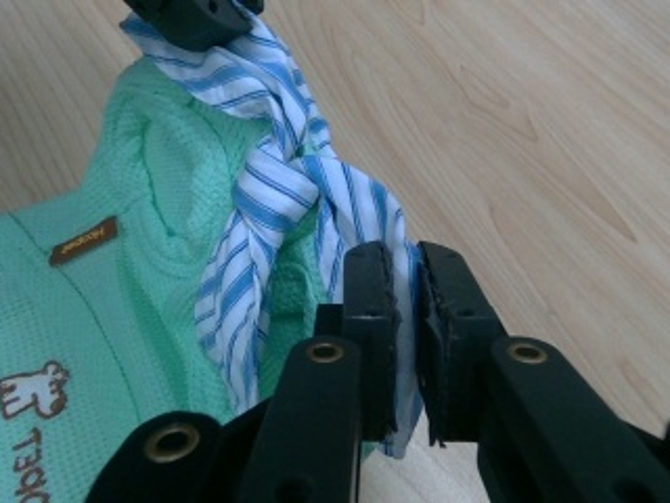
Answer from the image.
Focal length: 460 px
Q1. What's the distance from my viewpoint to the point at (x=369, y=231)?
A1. ~9.4 cm

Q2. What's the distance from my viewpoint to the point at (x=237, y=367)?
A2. ~9.4 cm

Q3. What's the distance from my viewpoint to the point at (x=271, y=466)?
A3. ~5.1 cm

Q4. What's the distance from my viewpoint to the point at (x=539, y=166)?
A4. ~22.9 cm

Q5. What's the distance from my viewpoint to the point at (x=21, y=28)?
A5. ~25.1 cm

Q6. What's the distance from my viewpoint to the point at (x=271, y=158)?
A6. ~9.6 cm

